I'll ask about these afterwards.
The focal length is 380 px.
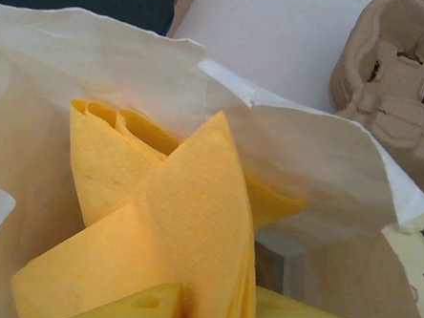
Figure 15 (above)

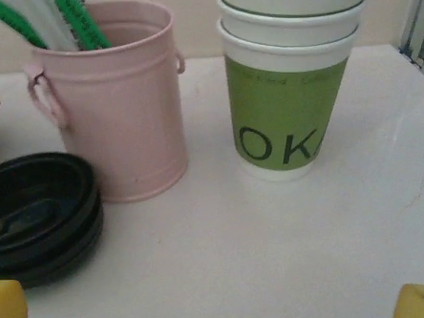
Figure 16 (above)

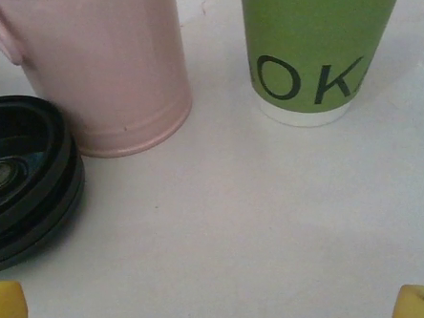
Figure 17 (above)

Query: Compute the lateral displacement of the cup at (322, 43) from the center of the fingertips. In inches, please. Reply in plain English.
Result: The lateral move that lines the hand up with the cup at (322, 43) is 2.0 inches right.
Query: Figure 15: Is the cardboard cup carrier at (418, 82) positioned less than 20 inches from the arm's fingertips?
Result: yes
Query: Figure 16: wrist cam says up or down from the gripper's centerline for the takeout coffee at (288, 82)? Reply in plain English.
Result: To be aimed dead at the takeout coffee at (288, 82), I should move in my camera view up.
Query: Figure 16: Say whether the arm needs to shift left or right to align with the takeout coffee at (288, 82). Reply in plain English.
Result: Relative to the gripper, the takeout coffee at (288, 82) is on the right.
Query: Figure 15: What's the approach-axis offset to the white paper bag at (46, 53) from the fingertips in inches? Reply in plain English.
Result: Along the gripper's pointing direction, the white paper bag at (46, 53) lies ahead of the fingertips by 1.0 inches.
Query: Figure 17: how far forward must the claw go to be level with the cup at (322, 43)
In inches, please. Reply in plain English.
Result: Measured along the approach axis, the fingertips are short of the cup at (322, 43) by 4.4 inches.
